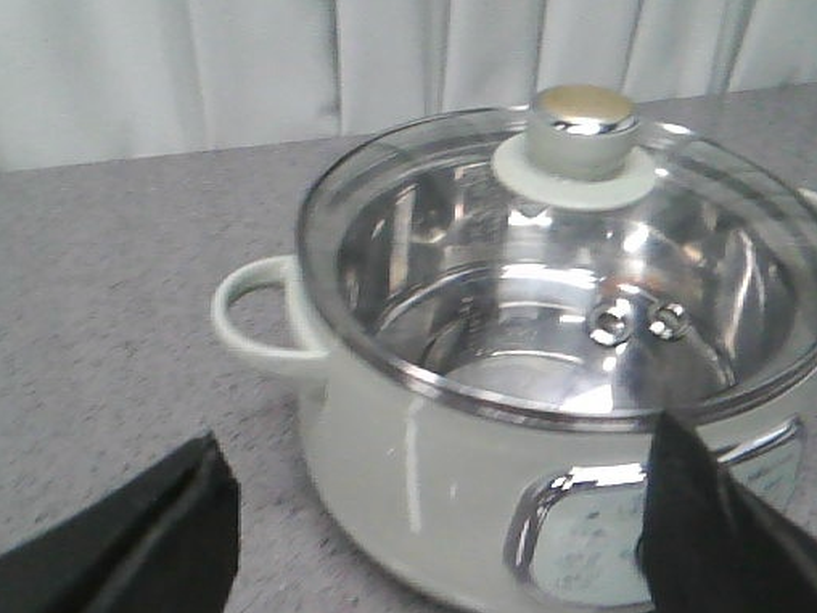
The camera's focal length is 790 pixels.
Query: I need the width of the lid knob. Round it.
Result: 0.04 metres
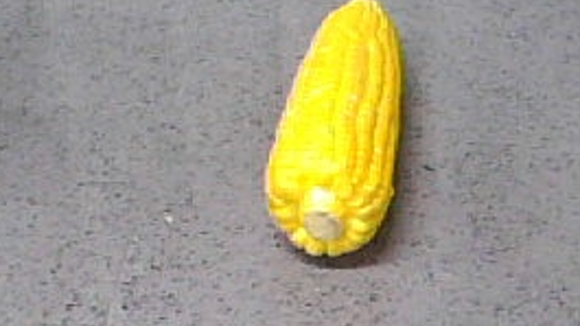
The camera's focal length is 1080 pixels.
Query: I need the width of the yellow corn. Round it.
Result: 0.05 metres
